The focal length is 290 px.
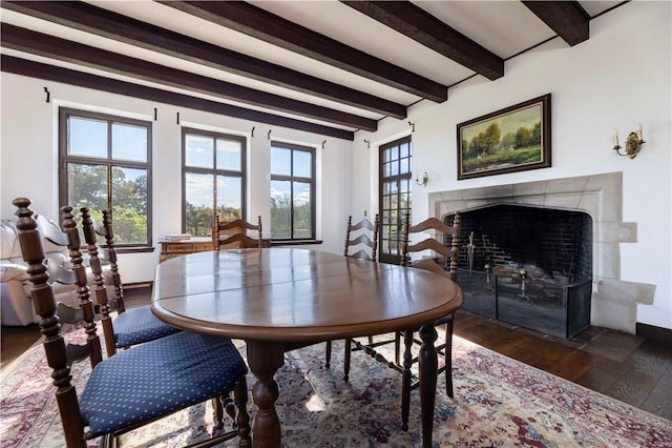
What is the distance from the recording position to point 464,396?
5.22ft

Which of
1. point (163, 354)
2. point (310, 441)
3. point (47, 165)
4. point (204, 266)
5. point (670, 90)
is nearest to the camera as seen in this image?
point (163, 354)

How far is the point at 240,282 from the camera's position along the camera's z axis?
119 cm

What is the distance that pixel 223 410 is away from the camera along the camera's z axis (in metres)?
1.43

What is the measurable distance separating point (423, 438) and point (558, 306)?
7.82 ft

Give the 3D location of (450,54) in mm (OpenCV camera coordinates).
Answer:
(1107, -1633, 2773)

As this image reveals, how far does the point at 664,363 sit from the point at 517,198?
5.66ft

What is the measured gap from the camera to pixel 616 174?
8.07 ft

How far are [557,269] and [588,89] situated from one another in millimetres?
1786

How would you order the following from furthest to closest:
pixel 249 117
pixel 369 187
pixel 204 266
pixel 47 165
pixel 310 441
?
pixel 369 187, pixel 249 117, pixel 47 165, pixel 204 266, pixel 310 441

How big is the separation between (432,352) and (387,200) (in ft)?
14.0

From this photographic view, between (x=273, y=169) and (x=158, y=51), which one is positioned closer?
(x=158, y=51)

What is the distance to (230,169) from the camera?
4707 millimetres

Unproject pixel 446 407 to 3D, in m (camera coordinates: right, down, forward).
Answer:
(0.58, 0.96, 1.50)

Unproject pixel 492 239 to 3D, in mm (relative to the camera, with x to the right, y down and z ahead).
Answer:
(2015, 195, 3695)

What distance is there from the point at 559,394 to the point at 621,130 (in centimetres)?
225

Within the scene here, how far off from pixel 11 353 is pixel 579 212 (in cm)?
492

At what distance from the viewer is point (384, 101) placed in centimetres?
428

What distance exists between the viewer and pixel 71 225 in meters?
1.18

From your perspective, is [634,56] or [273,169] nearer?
[634,56]

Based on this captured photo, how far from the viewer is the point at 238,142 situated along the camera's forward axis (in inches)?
187

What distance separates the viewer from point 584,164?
2658 mm

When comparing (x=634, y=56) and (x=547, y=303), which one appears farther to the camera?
(x=547, y=303)
